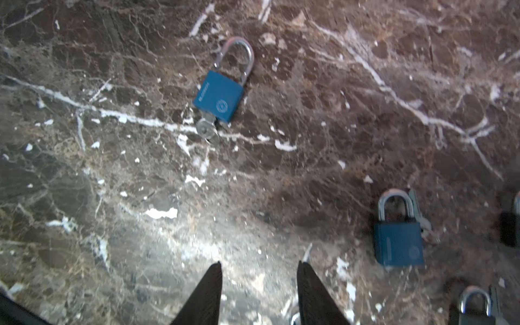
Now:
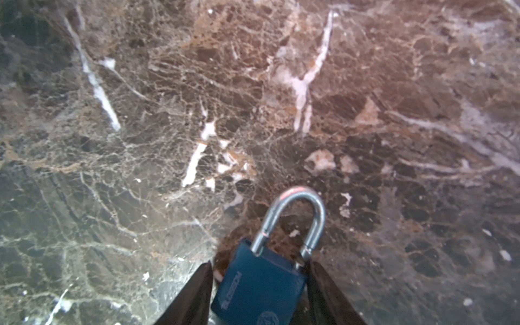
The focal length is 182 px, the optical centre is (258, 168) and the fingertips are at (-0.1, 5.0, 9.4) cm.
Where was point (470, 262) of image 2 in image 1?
[330, 105]
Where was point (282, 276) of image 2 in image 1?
[231, 86]
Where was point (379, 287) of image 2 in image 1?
[282, 109]
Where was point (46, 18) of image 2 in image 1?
out of view
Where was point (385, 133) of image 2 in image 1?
[305, 32]
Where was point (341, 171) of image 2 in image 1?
[277, 46]
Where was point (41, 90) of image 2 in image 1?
out of view
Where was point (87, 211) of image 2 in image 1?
[130, 37]
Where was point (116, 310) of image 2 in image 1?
[138, 94]
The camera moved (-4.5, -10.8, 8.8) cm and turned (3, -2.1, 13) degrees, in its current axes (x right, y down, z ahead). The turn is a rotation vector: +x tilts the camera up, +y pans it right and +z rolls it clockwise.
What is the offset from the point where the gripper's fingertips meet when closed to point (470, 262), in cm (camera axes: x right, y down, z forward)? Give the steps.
Match in image 1: (330, 105)
Lens distortion: small, but non-square pixels can throw off triangulation
Depth ~ 9.2 cm
Right of the camera ~ 10.8 cm
Down from the camera ~ 4.4 cm
From the fingertips = (right, down, depth) - fingertips = (10.8, 4.4, 9.2) - (-0.1, 5.0, 9.4) = (10.9, -0.6, -0.2) cm
Is that point where the fingertips would close? no
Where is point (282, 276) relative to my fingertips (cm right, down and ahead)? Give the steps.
Match in image 1: (231, 86)
Lens distortion: small, but non-square pixels can throw off triangulation
Depth ~ 8.6 cm
Right of the camera ~ 1.1 cm
Down from the camera ~ 4.8 cm
From the fingertips = (right, down, depth) - fingertips = (1.1, 4.8, 8.6) - (-0.1, 5.0, 9.4) = (1.2, -0.2, -0.8) cm
Is that point where the fingertips would close? yes
